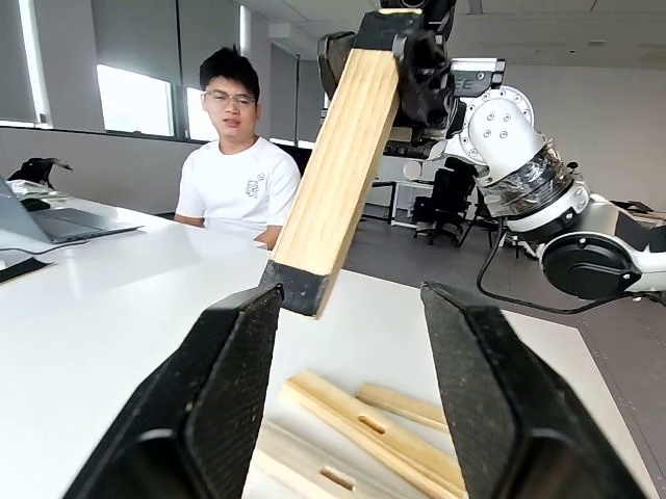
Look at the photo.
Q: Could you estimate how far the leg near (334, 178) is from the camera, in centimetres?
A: 15.9 centimetres.
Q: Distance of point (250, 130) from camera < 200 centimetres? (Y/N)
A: Y.
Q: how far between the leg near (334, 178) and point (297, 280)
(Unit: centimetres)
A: 5.5 centimetres.
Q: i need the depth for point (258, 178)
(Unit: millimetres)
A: 1025 millimetres.
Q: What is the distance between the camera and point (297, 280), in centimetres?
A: 15.1 centimetres.
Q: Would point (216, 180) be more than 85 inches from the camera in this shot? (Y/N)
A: N.
